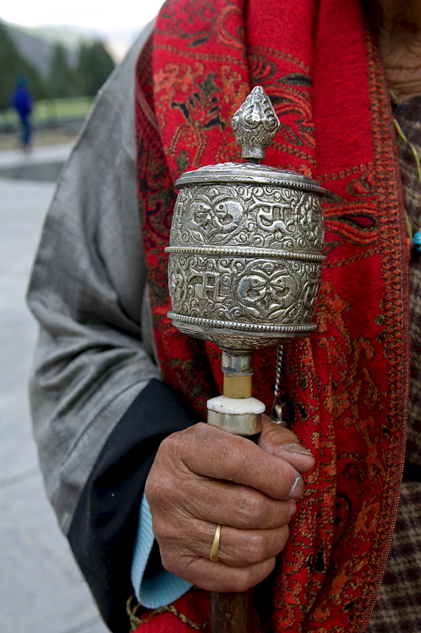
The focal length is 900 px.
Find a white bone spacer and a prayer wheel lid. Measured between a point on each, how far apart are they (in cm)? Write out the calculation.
White bone spacer: at (235, 405), depth: about 47.1 cm
Prayer wheel lid: at (249, 176), depth: about 43.4 cm
Difference across the image: about 11.4 cm
Depth difference = 47.1 - 43.4 = 3.7 cm
Straight-line distance = sqrt(difference across the image^2 + depth difference^2) = sqrt(11.4^2 + 3.7^2) = 12.0 cm
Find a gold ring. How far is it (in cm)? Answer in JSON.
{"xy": [215, 544], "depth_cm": 48.0}
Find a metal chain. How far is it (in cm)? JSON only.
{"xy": [277, 390], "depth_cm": 52.2}
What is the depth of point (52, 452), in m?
0.644
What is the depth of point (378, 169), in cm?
54.7
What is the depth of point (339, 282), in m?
0.551
